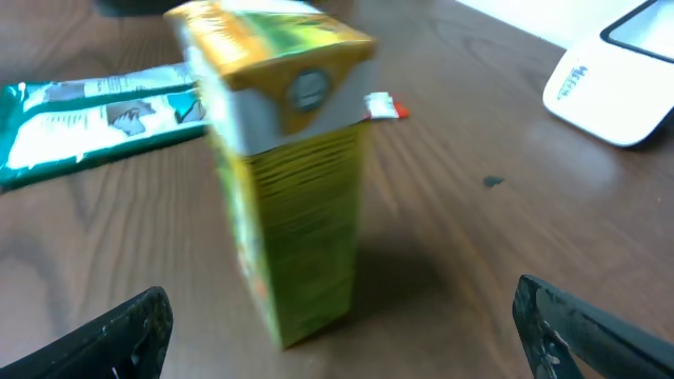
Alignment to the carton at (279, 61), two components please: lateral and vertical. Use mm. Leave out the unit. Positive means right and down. -11, -65
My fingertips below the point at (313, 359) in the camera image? no
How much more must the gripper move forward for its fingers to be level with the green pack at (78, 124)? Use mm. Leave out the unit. 185
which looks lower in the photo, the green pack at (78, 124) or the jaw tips the jaw tips
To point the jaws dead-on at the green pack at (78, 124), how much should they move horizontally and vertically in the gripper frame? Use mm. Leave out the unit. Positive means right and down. -199, -7
